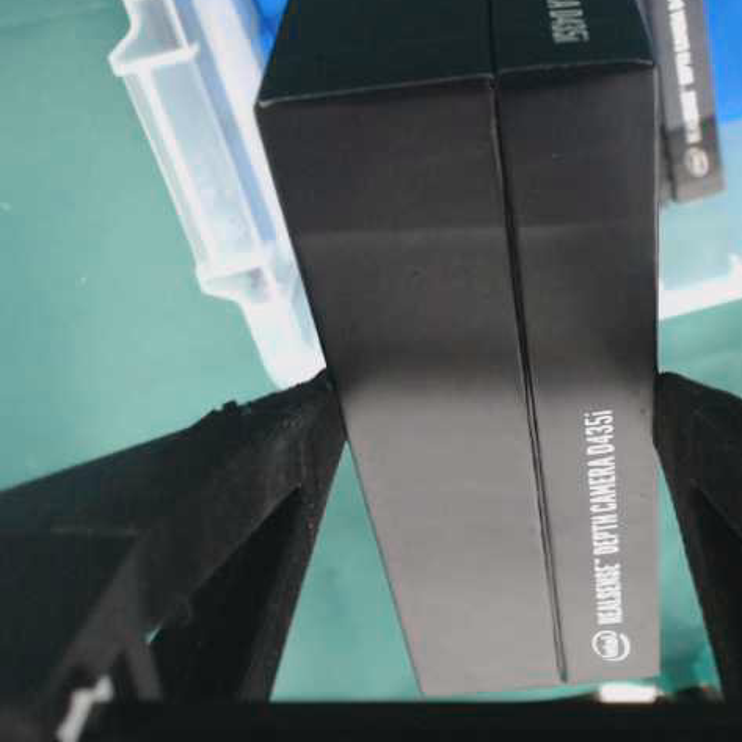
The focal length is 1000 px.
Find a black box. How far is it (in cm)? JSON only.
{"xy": [573, 52], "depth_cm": 12.8}
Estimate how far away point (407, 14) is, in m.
0.14
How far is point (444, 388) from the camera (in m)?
0.16
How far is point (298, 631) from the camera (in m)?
0.61
